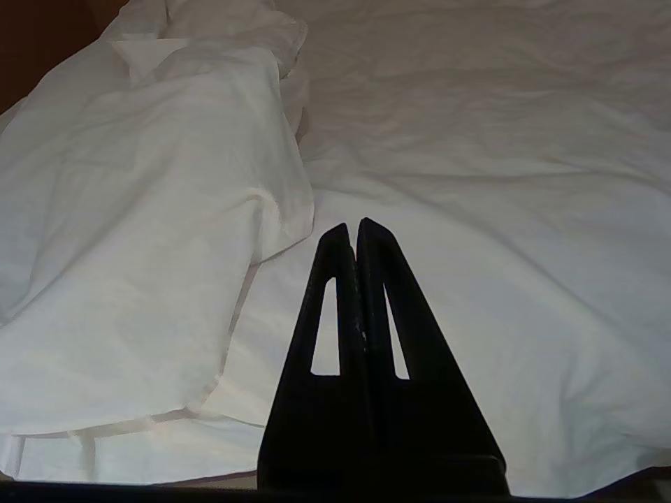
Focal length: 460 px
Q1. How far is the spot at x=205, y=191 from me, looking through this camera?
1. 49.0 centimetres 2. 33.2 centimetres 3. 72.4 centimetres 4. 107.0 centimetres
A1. 2

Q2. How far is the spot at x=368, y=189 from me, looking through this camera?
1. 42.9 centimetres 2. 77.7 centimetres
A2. 1

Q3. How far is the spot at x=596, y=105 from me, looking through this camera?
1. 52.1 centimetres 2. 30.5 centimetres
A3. 1

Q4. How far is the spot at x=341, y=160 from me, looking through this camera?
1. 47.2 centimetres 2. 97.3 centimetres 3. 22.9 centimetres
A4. 1

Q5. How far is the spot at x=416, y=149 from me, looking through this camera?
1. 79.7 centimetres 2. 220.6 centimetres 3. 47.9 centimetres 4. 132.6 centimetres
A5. 3

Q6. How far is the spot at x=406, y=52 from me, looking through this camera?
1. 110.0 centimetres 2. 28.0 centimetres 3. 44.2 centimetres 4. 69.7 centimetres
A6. 4

